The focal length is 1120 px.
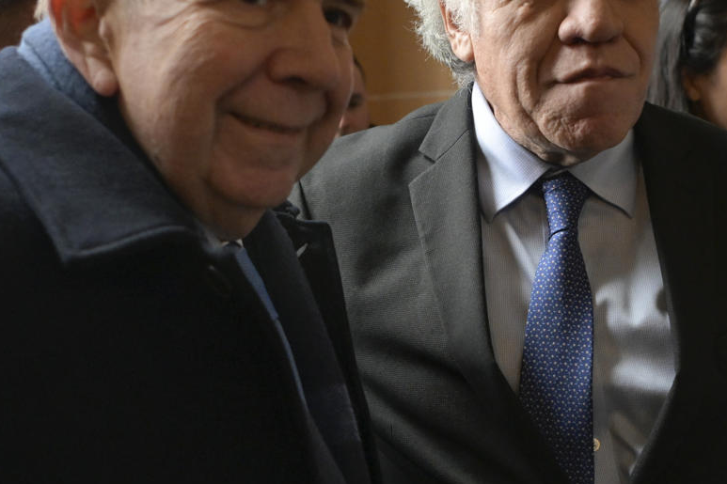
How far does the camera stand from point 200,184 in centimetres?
91

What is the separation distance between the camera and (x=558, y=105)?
1.34 metres

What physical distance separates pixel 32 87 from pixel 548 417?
69 centimetres

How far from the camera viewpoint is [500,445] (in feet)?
4.11

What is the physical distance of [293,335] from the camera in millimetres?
1070

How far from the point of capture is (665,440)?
4.00 feet

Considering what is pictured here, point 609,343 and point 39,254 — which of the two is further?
point 609,343

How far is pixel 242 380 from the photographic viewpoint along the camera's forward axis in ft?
2.97

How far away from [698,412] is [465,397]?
26 centimetres

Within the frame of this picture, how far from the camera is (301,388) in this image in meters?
1.03

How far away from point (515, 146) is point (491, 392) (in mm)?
332

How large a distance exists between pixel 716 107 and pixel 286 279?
5.59 ft

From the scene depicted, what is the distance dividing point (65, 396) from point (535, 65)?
2.52ft

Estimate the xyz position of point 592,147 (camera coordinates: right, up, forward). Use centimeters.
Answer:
(28, 11, 134)

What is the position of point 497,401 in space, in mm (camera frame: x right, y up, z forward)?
(152, -181, 1256)

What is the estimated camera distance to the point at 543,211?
4.60ft

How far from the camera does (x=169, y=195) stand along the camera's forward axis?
904 millimetres

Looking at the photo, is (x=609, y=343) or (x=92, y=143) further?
(x=609, y=343)

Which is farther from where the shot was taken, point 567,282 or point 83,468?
point 567,282

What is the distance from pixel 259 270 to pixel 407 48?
2.44 metres

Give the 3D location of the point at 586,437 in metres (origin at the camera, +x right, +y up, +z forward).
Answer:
(0.26, -0.23, 1.28)
